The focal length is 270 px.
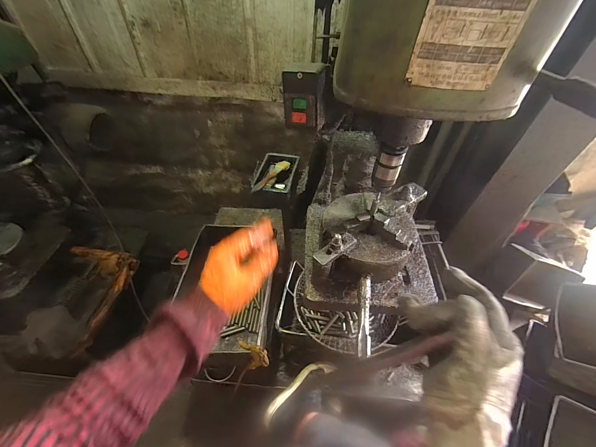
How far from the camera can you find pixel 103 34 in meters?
1.129

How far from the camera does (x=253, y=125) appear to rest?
1459 millimetres

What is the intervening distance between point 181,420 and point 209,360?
1.745 ft

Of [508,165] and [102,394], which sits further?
[508,165]

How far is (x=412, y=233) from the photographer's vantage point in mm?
568

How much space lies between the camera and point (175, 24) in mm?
1078

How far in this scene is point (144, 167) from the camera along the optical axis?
1.625 metres

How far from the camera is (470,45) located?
0.250 metres

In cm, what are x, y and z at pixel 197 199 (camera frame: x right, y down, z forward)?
(-71.9, -17.5, 196.0)

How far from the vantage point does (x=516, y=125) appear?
111.2 centimetres

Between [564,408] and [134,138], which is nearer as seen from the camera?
[564,408]

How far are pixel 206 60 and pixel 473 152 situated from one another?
1.278 meters

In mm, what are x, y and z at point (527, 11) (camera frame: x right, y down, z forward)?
(194, -179, 231)

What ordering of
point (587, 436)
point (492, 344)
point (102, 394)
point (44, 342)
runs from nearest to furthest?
point (492, 344) < point (102, 394) < point (44, 342) < point (587, 436)

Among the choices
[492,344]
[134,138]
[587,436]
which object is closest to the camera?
[492,344]

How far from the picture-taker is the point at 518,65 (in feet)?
0.886

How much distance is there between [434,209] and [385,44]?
1420mm

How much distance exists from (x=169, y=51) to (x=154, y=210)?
1046 mm

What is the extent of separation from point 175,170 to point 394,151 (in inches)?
62.96

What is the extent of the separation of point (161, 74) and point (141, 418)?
1.304 meters

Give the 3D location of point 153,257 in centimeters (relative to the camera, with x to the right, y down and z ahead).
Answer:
(-105.5, 25.0, 199.0)

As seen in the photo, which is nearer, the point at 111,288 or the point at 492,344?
the point at 492,344

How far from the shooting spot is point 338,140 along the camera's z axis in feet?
2.065
